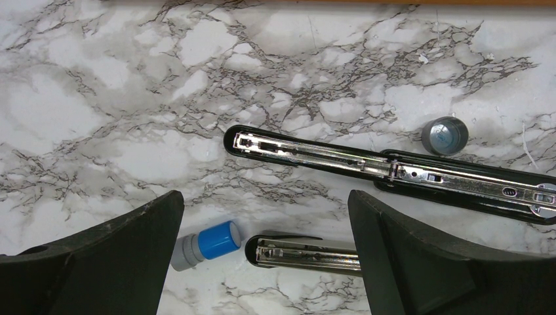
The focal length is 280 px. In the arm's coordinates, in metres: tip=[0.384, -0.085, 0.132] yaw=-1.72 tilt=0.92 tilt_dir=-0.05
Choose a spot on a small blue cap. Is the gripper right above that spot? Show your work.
Small blue cap: at (219, 237)
Spot straight below the gripper: (286, 186)
Error right in the image ≈ -0.056 m
Error up in the image ≈ -0.044 m
Image right, in the arm's axes = (cos(yaw), sin(yaw)) = (cos(-1.72), sin(-1.72)) = (-0.149, -0.989)
Image up, in the arm's axes = (-sin(yaw), cos(yaw)) = (0.989, -0.149)
Move = error right × image right + error up × image up = -0.056 × (-0.149, -0.989) + (-0.044) × (0.989, -0.149) = (-0.035, 0.062) m
New position = tip + move = (0.384, -0.085) + (-0.035, 0.062) = (0.349, -0.023) m
Length of the move = √((-0.035)² + 0.062²) = 0.071 m
Lined up (within 0.02 m)? 0.071 ≥ 0.02, so no
